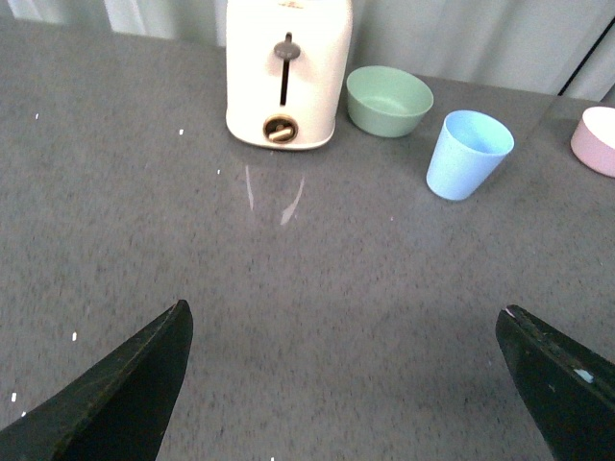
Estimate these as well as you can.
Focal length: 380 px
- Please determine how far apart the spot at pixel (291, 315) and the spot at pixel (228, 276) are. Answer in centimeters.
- Roughly 6.9 cm.
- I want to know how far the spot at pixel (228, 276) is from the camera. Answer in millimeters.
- Roughly 351 mm.
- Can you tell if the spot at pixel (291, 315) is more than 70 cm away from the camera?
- Nope.
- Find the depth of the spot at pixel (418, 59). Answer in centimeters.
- Roughly 63.4 cm.
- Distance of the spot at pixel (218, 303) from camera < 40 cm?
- Yep.
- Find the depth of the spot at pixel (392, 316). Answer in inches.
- Roughly 13.7 in.
